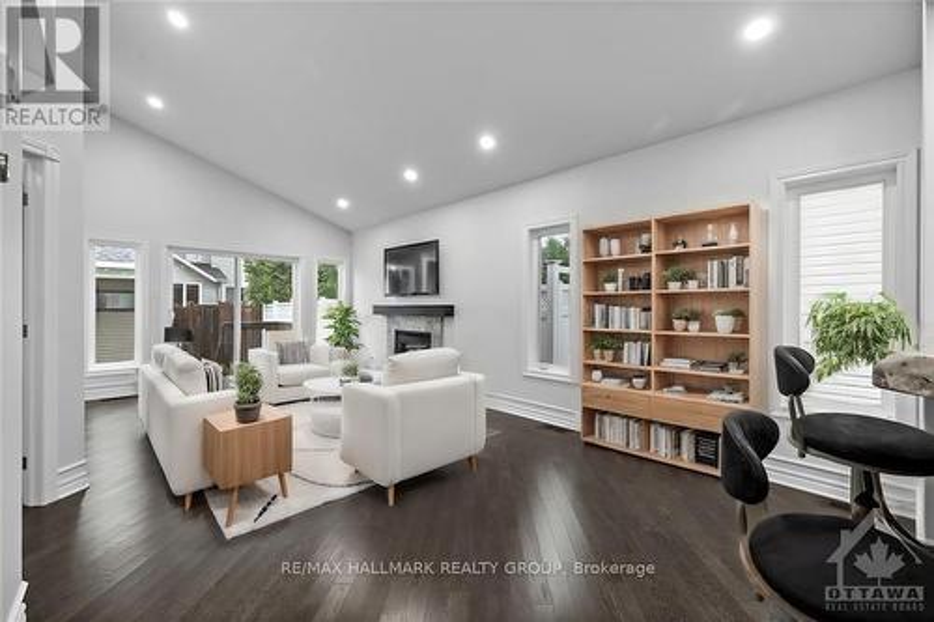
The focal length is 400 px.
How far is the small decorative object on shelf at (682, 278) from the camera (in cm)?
334.8
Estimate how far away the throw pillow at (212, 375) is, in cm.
316.8
